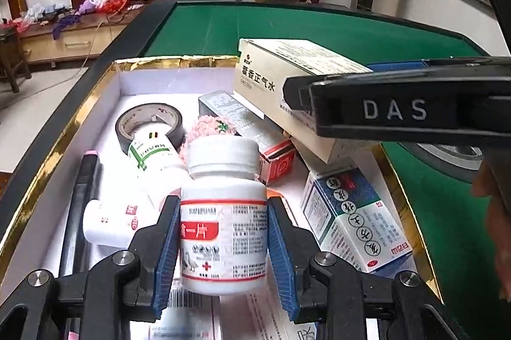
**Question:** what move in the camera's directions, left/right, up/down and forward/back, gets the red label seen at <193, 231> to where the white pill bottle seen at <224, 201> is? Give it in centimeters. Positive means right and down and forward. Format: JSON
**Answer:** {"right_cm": 1.1, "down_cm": -1.1, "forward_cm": -0.2}

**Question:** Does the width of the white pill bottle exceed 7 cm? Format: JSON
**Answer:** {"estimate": false}

